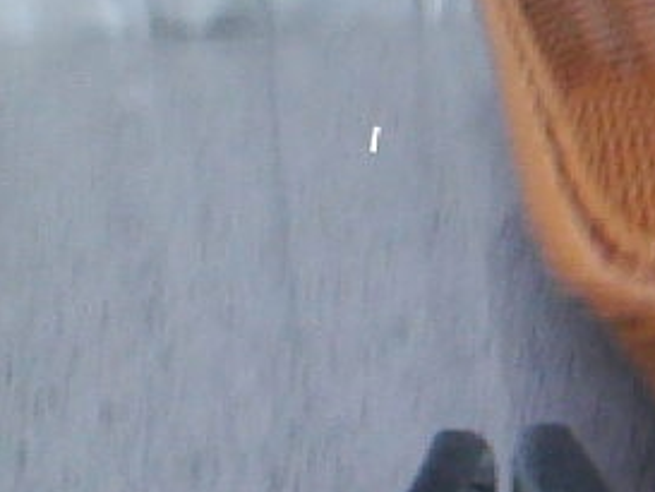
### What's the camera's distance to the spot at 610,66 (m)?
0.475

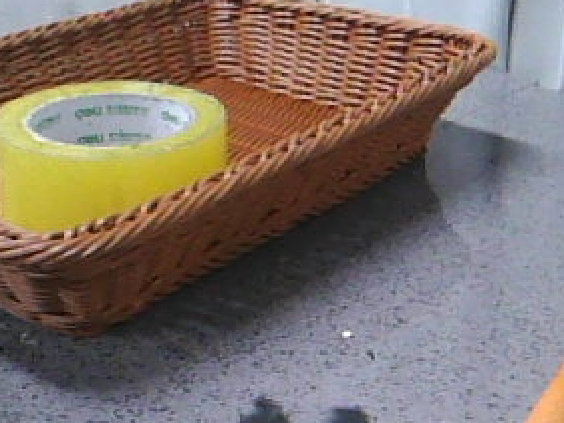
### What's the camera's distance to the spot at 470,105 (m)?
0.673

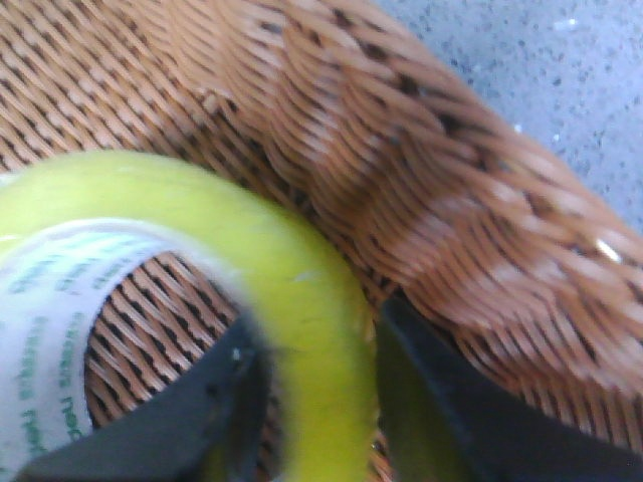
### What's the camera's distance to the spot at 326,459 (m)?
0.094

